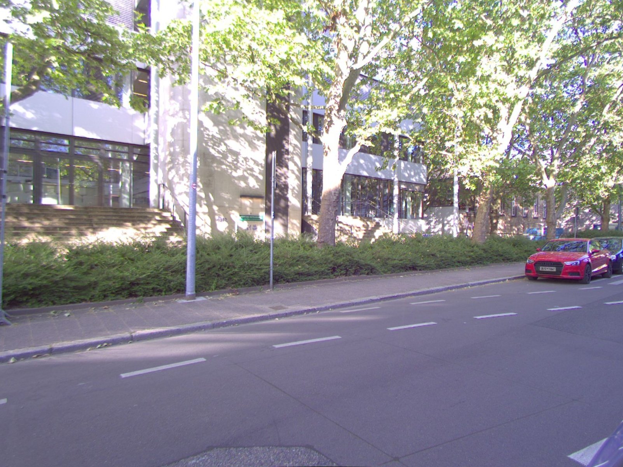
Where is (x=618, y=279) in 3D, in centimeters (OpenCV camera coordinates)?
(1000, 145, 1225)

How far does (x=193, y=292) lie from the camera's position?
8.07m

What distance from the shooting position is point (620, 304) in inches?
316

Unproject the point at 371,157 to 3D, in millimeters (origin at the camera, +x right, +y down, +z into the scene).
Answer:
(4668, -5659, 29878)

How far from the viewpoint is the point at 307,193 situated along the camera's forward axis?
21.3 m

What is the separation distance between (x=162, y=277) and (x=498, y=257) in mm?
14263

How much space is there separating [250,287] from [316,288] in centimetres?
163

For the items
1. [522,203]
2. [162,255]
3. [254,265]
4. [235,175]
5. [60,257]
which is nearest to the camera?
[60,257]

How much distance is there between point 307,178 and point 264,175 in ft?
11.6

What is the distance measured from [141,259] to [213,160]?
29.9ft

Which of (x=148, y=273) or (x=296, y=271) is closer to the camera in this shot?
(x=148, y=273)

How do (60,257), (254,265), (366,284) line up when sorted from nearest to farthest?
(60,257), (254,265), (366,284)

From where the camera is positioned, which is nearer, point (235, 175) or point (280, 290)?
point (280, 290)

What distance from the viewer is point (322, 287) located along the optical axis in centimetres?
973

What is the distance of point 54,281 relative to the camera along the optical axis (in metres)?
7.01

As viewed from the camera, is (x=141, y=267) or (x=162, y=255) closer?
(x=141, y=267)

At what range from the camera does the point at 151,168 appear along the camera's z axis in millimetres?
16381

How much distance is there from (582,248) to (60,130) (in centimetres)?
2140

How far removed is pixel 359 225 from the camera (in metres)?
21.8

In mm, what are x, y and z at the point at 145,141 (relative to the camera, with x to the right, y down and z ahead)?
(-8259, -4426, 19526)

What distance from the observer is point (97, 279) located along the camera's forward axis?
7523mm

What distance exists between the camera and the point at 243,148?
17869 millimetres

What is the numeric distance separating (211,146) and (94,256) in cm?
982
